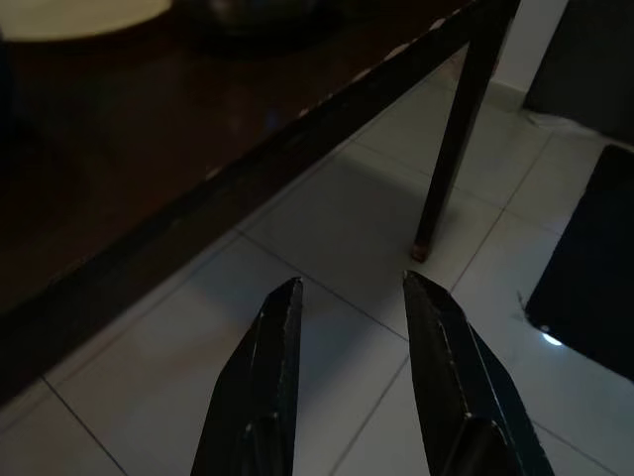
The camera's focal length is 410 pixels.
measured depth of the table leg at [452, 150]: 74 cm.
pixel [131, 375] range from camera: 80 cm.
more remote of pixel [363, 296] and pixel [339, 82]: Pixel [363, 296].
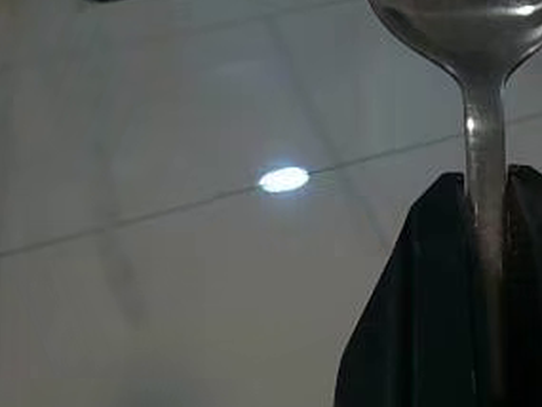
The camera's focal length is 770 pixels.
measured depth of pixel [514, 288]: 8 cm.
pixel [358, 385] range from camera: 8 cm.
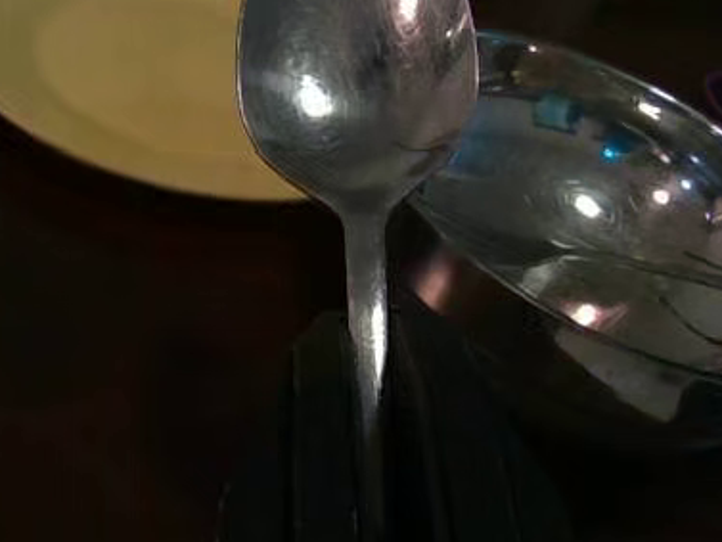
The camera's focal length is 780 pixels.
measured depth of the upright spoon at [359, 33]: 12 cm.
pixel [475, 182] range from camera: 28 cm.
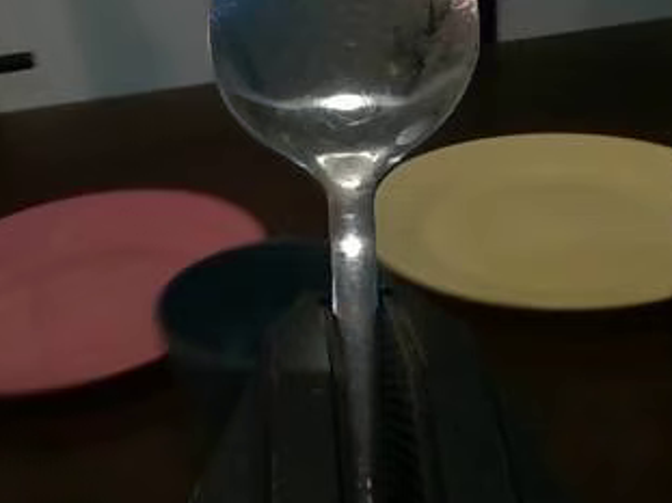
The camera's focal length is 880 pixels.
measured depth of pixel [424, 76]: 12 cm.
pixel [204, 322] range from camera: 36 cm.
